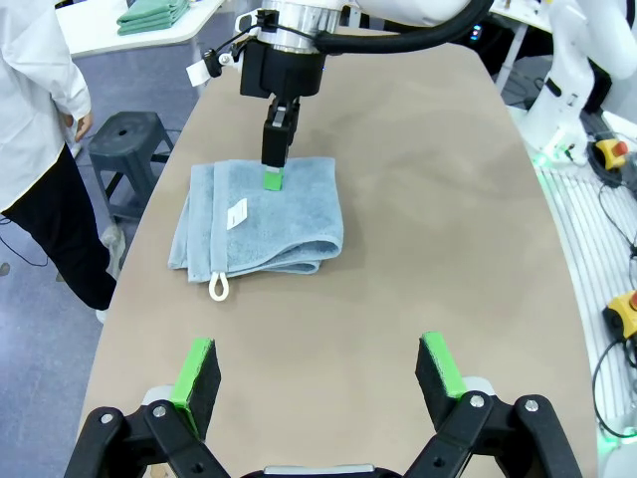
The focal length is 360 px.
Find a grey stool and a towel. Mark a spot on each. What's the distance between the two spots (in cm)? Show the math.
Grey stool: at (122, 148), depth ≈ 117.2 cm
Towel: at (291, 231), depth ≈ 42.6 cm
Offset across the image ≈ 76.9 cm
Depth offset = 117.2 - 42.6 = 74.6 cm
Distance = √(offset across the image² + depth offset²) = √(76.9² + 74.6²) = 107.1 cm
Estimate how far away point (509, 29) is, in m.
1.322
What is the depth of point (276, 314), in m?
0.382
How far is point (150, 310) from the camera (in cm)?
37.3
